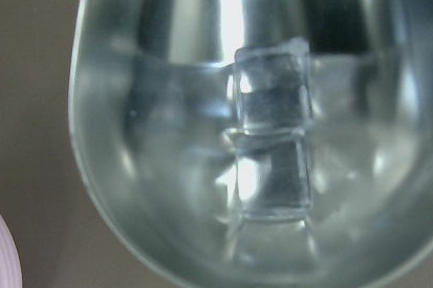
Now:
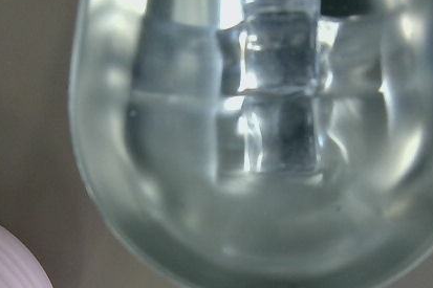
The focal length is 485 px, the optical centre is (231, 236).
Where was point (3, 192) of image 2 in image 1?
[2, 183]
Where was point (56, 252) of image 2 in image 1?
[32, 255]
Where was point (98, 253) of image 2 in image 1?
[76, 263]
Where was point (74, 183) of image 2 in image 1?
[76, 186]
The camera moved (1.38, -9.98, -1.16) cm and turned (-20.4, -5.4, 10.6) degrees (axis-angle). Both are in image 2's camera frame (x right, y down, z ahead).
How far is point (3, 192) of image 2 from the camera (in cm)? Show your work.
In image 1: (2, 183)
Lens distortion: small
Without the rotation = (2, 183) rotated by (20.4, 5.4, -10.6) degrees = (15, 44)
Shift in y = 44 - 192 = -148 px
Pixels from centre = 44 - 236 = -192 px
Depth = (focal length * move down - pixels from centre * move ahead) / shift = (485 * (-9.98) - (-192) * (-1.16)) / (-148) = (-4840.3 - 222.72) / (-148) = -5063.02 / (-148) = 34.2 cm
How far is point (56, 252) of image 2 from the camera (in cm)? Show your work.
In image 1: (32, 255)
Lens distortion: small
Without the rotation = (32, 255) rotated by (20.4, 5.4, -10.6) degrees = (68, 114)
Shift in y = 114 - 252 = -138 px
Pixels from centre = 114 - 236 = -122 px
Depth = (focal length * move down - pixels from centre * move ahead) / shift = (485 * (-9.98) - (-122) * (-1.16)) / (-138) = (-4840.3 - 141.52) / (-138) = -4981.82 / (-138) = 36.1 cm
